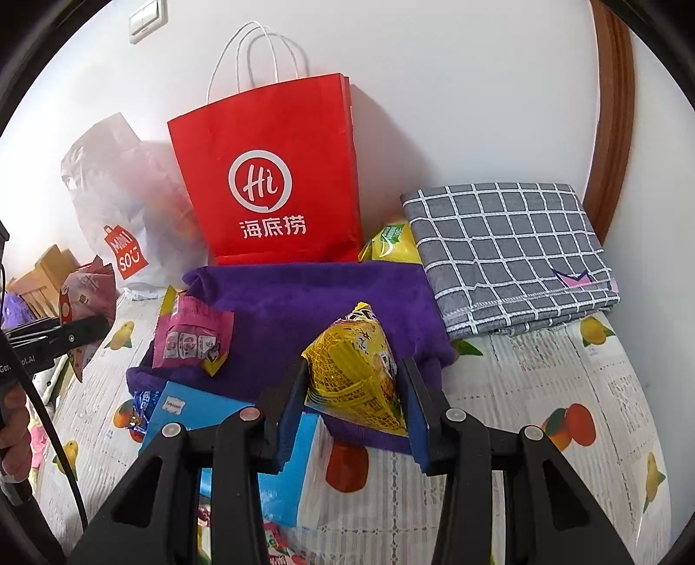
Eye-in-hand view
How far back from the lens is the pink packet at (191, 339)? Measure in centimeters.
Approx. 24.5cm

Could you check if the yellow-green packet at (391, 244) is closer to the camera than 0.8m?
Yes

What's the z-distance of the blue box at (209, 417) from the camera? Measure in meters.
Approx. 0.172m

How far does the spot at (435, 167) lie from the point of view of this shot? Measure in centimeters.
Approx. 37.1cm

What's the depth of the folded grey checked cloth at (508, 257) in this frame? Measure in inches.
Approx. 12.6in

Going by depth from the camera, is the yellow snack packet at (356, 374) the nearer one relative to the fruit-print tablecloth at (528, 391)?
Yes

